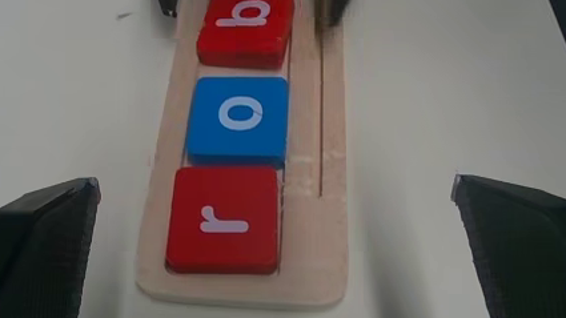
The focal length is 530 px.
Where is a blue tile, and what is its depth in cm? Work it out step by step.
Location: (240, 115)
Opposite edges: (189, 118), (286, 122)
Size in the image = sqrt((286 - 189)^2 + (122 - 118)^2) = 97 px
True size ≈ 2.8 cm
Distance from the camera = focal length * true size / size in the image = 530 * 2.8 / 97 = 15.3 cm
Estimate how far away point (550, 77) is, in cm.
16.5
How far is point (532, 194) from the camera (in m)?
0.08
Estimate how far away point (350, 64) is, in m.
0.17
